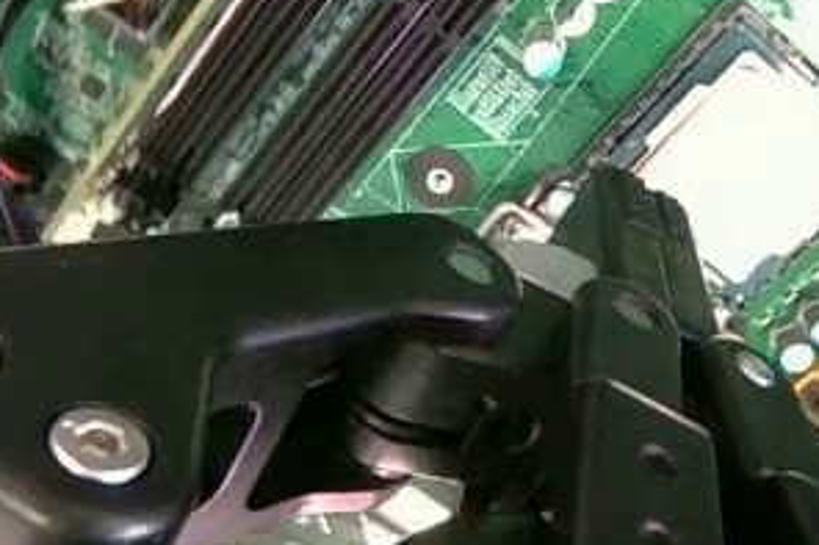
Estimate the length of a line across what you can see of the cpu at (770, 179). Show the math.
True size ≈ 3.4 cm
Endpoints: (692, 91), (815, 231)
Size in the image = √((815 - 692)² + (231 - 91)²) = 186 px
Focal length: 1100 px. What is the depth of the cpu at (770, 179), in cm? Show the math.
Depth = focal length × true size / size in the image = 1100 × 3.4 / 186 = 20.1 cm
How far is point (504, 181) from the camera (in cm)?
19.9
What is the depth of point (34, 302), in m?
0.08
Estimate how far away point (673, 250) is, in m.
0.15
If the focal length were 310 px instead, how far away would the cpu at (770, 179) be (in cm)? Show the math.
Depth = focal length × true size / size in the image = 310 × 3.4 / 186 = 5.7 cm
